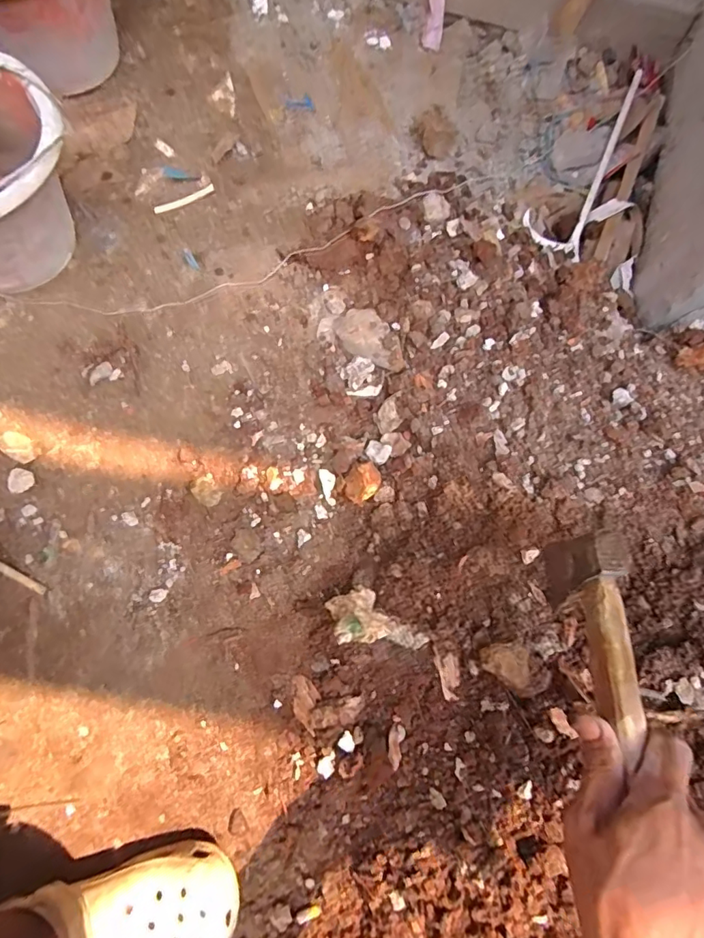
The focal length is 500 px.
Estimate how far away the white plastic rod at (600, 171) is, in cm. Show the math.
Edge pixels: (641, 68), (574, 262)
True size ≈ 29.8 cm
Apparent size = √((641 − 574)² + (262 − 68)²) = 205 px
Depth = focal length × true size ÷ apparent size = 500 × 29.8 ÷ 205 = 72.7 cm
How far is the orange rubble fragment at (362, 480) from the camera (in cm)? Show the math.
Edge pixels: (374, 465), (349, 501)
True size ≈ 5.0 cm
Apparent size = √((374 − 349)² + (501 − 465)²) = 44 px
Depth = focal length × true size ÷ apparent size = 500 × 5.0 ÷ 44 = 56.8 cm
